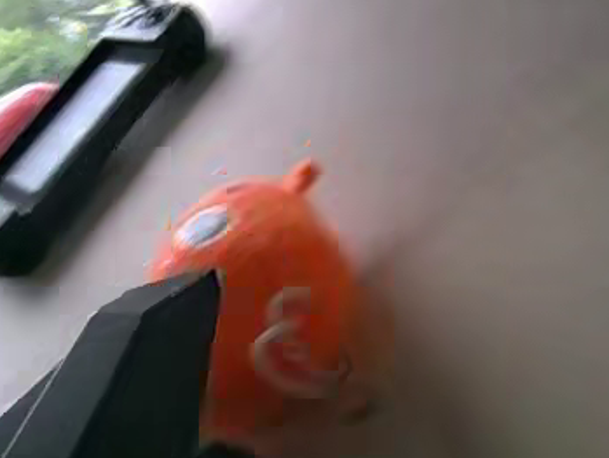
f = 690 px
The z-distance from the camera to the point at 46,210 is 381mm.
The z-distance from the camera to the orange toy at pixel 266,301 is 171mm.
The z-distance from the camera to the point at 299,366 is 167mm.
